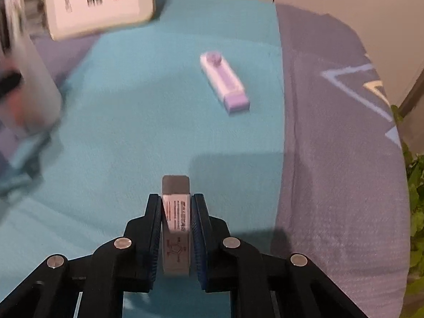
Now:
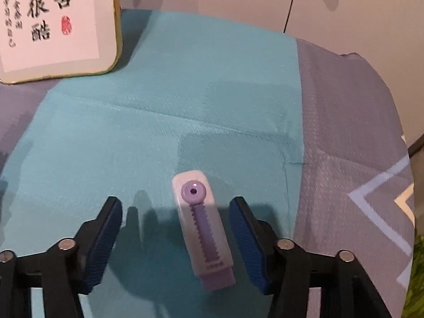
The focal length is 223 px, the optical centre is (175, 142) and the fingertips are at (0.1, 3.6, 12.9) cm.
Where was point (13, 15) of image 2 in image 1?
out of view
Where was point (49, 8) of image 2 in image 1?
out of view
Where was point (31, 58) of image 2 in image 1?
[84, 17]
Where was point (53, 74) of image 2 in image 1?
[103, 25]
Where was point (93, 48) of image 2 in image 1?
[135, 6]
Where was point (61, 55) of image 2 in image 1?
[110, 13]
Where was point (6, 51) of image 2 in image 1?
[61, 14]
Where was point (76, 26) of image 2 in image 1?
out of view
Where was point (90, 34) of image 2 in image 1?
out of view
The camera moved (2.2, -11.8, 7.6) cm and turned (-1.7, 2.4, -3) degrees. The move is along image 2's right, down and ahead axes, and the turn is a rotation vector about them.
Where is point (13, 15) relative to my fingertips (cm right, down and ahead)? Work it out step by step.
Same point in image 1: out of view, so can't triangulate
Estimated depth ≈ 17.4 cm
Right of the camera ≈ -18.8 cm
Down from the camera ≈ -14.8 cm
Offset = (right, down, depth) − fingertips = (-18.8, -14.8, 17.4) − (0.1, 3.6, 12.9) = (-18.9, -18.4, 4.5) cm
Between the fingers? no
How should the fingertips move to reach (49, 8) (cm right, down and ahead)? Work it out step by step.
Same point in image 1: out of view, so can't triangulate
Estimated depth ≈ 17.2 cm
Right of the camera ≈ -13.1 cm
Down from the camera ≈ -14.0 cm
Offset = (right, down, depth) − fingertips = (-13.1, -14.0, 17.2) − (0.1, 3.6, 12.9) = (-13.2, -17.6, 4.3) cm
Between the fingers? no
